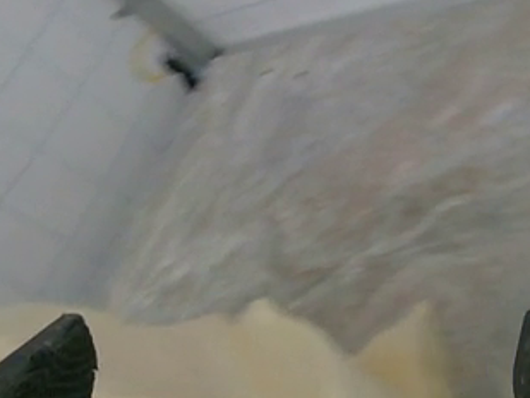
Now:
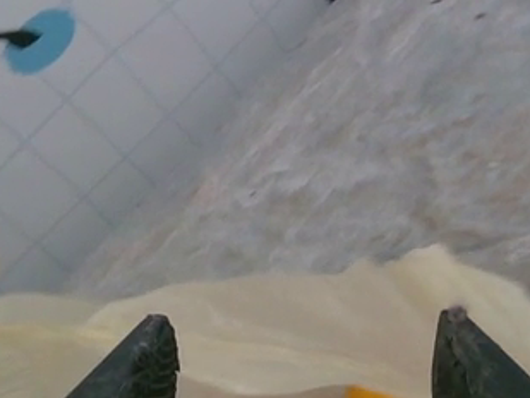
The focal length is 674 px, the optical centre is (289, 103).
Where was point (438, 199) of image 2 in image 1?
[287, 248]
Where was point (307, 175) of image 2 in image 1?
[189, 261]
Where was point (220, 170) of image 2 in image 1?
[121, 281]
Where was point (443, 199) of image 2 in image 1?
[291, 247]
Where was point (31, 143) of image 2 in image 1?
out of view
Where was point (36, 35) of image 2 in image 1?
out of view
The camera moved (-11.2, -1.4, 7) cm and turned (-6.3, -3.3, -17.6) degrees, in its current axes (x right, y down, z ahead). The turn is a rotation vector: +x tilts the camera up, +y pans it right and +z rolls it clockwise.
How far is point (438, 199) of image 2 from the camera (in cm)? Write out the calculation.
In image 1: (287, 248)
Lens distortion: small
With the camera's turn undone = (287, 248) rotated by (6.3, 3.3, 17.6) degrees = (293, 172)
Shift in x = 293 − 438 = -145 px
Pixels from centre = 293 − 289 = 4 px
Depth = (focal length × move right − pixels from centre × move ahead) / shift = (674 × (-11.2) − 4 × 7) / (-145) = (-7548.8 − 28) / (-145) = -7576.8 / (-145) = 52.3 cm
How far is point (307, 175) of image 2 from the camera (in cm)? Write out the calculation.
In image 1: (189, 261)
Lens distortion: small
With the camera's turn undone = (189, 261) rotated by (6.3, 3.3, 17.6) degrees = (198, 154)
Shift in x = 198 − 307 = -109 px
Pixels from centre = 198 − 289 = -91 px
Depth = (focal length × move right − pixels from centre × move ahead) / shift = (674 × (-11.2) − (-91) × 7) / (-109) = (-7548.8 − (-637)) / (-109) = -6911.8 / (-109) = 63.4 cm
